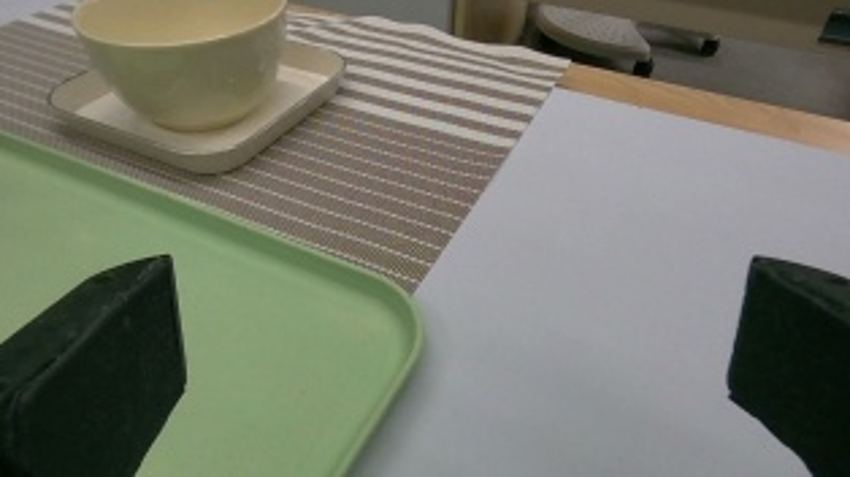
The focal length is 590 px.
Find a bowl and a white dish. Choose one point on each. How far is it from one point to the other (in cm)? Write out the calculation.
Bowl: at (217, 44), depth ≈ 30.3 cm
White dish: at (207, 153), depth ≈ 31.5 cm
Offset across the image ≈ 5.5 cm
Depth offset = 31.5 − 30.3 = 1.2 cm
Total distance = √(offset across the image² + depth offset²) = √(5.5² + 1.2²) = 5.6 cm
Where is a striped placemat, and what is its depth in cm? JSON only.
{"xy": [366, 185], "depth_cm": 32.1}
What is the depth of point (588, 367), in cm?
23.2
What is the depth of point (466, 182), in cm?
32.4
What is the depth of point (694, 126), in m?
0.372
